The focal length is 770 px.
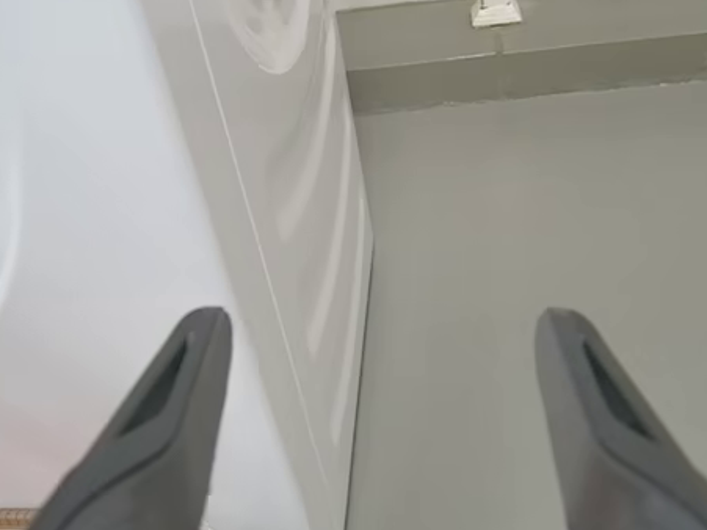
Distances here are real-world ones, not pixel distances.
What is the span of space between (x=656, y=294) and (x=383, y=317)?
27.7 cm

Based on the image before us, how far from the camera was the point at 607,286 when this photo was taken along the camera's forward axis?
2.609 feet

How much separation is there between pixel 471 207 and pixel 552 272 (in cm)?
16.3

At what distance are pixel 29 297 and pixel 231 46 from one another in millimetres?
162

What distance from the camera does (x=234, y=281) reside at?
0.37 meters

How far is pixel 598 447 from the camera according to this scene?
0.08 metres

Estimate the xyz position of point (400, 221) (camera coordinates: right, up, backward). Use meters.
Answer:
(0.055, 0.053, -0.949)

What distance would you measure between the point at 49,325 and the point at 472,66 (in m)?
0.89

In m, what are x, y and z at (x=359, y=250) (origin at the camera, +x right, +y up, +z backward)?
(0.004, 0.015, -0.797)

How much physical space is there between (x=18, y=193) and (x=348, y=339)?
38.5cm

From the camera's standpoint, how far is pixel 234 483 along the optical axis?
0.47 m

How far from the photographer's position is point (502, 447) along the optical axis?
65.2 cm

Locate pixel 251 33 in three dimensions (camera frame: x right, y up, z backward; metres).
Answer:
(-0.059, 0.131, -0.435)

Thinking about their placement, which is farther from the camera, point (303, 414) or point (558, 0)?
point (558, 0)

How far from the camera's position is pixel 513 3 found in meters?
1.21

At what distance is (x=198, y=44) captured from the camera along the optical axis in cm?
34.6

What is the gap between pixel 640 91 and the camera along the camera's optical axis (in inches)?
44.04

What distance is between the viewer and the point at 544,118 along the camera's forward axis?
110.4cm

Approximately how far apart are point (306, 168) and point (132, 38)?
0.27 metres
